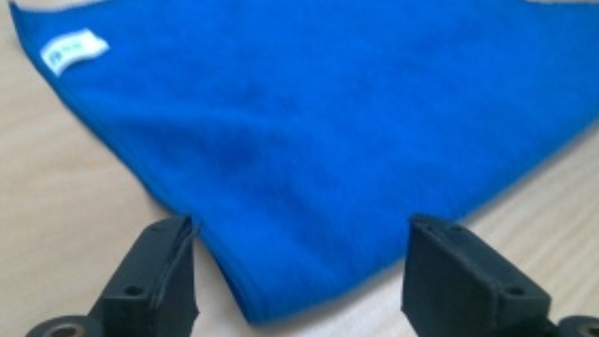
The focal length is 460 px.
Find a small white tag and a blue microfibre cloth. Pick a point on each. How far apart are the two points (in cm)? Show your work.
Small white tag: pixel (73, 47), depth ~ 25.9 cm
Blue microfibre cloth: pixel (318, 101), depth ~ 24.2 cm
Difference across the image ~ 14.0 cm
Depth difference = 25.9 - 24.2 = 1.7 cm
Straight-line distance = sqrt(difference across the image**2 + depth difference**2) = sqrt(14.0**2 + 1.7**2) = 14.1 cm
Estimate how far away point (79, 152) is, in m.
0.216
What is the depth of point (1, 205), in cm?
19.6
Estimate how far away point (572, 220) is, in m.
0.208
